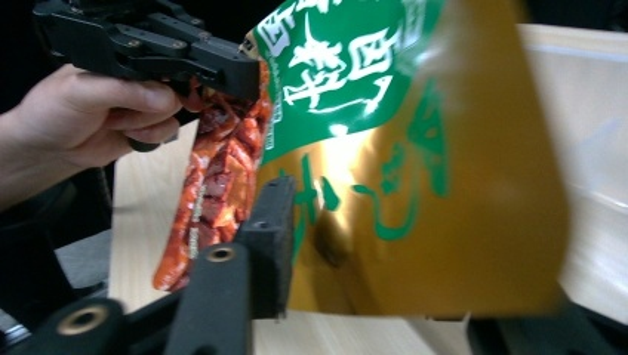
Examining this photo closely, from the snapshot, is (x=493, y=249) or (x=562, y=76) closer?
(x=493, y=249)

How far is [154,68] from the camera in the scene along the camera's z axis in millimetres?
177

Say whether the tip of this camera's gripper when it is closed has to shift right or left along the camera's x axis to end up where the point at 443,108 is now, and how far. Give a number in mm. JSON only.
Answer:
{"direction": "right", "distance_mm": 22}

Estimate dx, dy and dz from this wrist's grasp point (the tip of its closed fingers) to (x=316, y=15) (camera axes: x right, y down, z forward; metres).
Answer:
(-0.008, -0.070, 0.013)

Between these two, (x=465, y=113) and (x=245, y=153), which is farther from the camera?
(x=245, y=153)

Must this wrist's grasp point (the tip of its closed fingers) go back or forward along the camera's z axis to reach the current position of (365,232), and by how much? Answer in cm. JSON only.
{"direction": "back", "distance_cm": 2.0}

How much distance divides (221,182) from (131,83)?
8.6 centimetres

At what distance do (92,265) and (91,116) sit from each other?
1.263 metres

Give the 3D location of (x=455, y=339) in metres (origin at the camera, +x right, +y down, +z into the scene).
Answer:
(0.078, 0.089, 0.175)

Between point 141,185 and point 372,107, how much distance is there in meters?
0.378

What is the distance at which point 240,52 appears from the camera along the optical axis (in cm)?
17.8

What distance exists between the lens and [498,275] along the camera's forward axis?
6.4 centimetres

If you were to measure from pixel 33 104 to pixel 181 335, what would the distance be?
253 mm

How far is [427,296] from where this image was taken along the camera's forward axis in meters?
0.076

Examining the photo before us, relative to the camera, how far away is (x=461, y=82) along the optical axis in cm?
7.3

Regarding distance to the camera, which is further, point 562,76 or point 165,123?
point 165,123

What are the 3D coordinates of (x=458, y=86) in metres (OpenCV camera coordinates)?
(0.033, -0.021, 0.073)

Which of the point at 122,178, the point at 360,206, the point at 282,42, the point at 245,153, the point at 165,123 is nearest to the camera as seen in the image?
the point at 360,206

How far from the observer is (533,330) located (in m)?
0.057

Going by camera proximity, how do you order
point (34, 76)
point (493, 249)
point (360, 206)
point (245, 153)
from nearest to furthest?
point (493, 249), point (360, 206), point (245, 153), point (34, 76)

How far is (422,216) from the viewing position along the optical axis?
0.255ft

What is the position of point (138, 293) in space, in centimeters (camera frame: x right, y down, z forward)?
(-14.4, 9.6, 26.3)

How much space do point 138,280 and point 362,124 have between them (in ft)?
0.859

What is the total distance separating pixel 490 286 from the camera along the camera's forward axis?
6.5 centimetres

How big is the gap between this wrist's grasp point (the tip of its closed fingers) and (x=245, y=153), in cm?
8.2

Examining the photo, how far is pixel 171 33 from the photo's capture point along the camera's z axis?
198 millimetres
